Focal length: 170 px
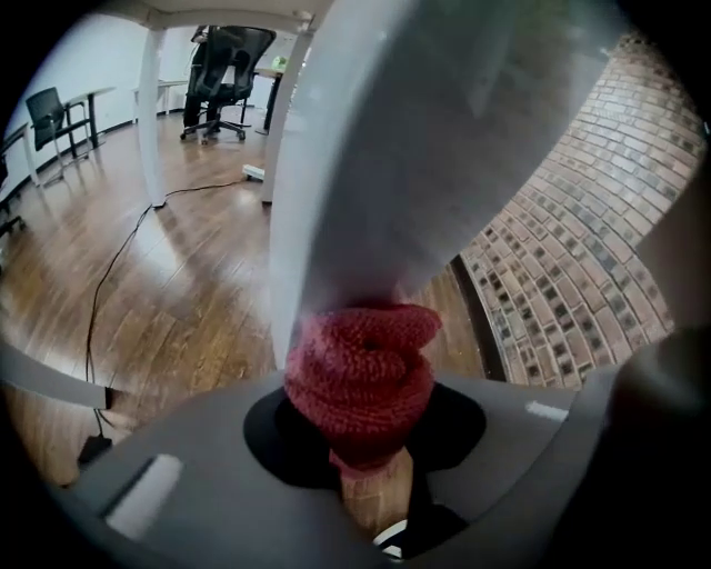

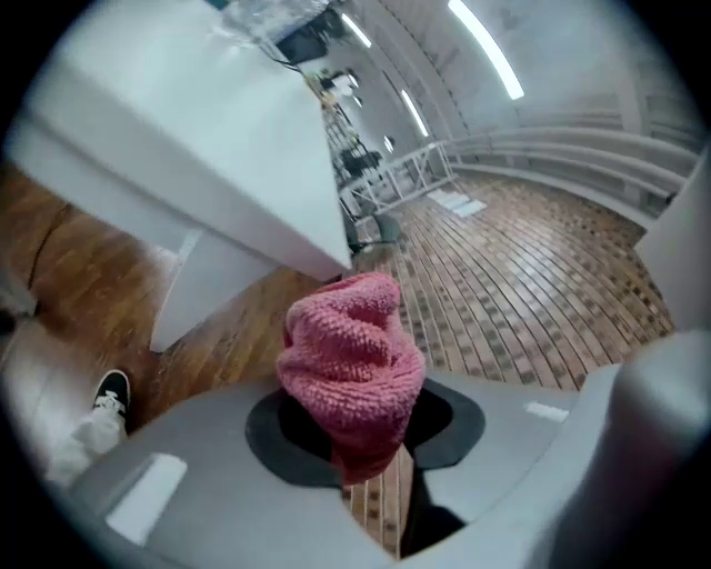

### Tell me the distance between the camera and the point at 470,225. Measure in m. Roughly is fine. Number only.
1.20

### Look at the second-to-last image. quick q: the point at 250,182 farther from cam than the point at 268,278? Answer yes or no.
Yes

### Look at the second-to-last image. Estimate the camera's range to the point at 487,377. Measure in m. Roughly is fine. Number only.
0.54

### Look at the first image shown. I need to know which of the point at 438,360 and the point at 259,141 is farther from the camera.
point at 259,141

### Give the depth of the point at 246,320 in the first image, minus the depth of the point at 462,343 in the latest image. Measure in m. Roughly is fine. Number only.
-0.26

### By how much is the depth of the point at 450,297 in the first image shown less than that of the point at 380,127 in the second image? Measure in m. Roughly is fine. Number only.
3.42

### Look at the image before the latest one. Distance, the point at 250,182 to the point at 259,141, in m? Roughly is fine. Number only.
1.04

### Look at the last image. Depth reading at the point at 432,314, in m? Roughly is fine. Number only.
0.83

